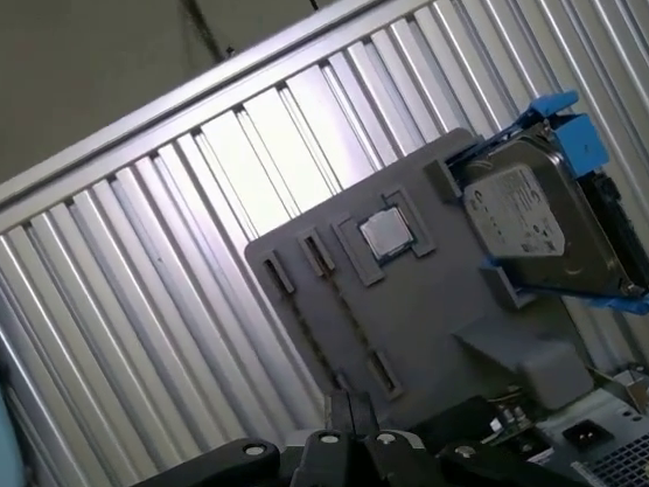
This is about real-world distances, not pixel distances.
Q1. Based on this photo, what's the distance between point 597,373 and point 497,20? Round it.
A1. 28 cm

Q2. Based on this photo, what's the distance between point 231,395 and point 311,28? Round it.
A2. 30 cm

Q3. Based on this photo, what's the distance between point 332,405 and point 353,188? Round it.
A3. 25 cm

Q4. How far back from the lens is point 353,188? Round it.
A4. 37 cm

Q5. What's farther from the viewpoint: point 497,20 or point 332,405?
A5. point 497,20

